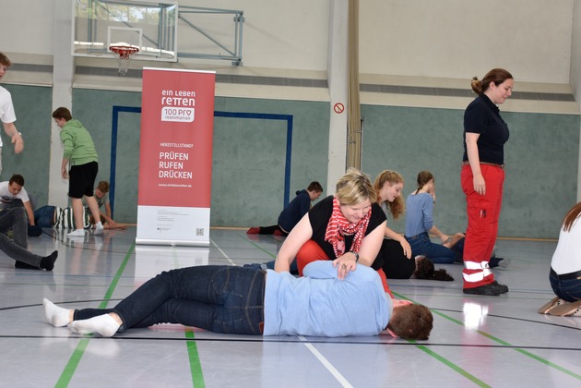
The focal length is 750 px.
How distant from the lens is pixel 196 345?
11.1ft

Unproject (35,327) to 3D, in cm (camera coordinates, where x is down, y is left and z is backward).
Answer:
(65, 123, -363)

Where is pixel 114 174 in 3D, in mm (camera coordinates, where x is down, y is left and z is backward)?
(-365, 3238, -13828)

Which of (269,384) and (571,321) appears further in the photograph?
(571,321)

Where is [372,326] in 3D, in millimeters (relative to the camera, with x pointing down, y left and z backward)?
(643, -397, -3646)

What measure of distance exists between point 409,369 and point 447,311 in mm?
1796

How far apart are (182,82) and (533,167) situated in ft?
27.9

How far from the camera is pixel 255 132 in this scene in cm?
1423

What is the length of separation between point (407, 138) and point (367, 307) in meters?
11.3

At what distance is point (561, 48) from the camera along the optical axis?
15094 mm

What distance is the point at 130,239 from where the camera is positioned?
385 inches

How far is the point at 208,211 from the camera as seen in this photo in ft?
29.7

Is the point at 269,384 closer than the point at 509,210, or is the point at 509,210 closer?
the point at 269,384

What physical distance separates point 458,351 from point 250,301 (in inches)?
40.1

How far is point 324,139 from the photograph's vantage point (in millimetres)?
14375

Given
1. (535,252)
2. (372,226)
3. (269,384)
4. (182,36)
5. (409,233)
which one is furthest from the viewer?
(182,36)

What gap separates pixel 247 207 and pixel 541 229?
583cm

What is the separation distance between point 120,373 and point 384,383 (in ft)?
3.28

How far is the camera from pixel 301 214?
1043cm

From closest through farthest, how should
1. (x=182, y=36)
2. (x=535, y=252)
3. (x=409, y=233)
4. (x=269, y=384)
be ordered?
(x=269, y=384), (x=409, y=233), (x=535, y=252), (x=182, y=36)

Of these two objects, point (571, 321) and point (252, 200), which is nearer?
point (571, 321)

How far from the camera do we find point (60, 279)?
17.9 feet

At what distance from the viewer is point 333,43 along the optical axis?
46.2ft
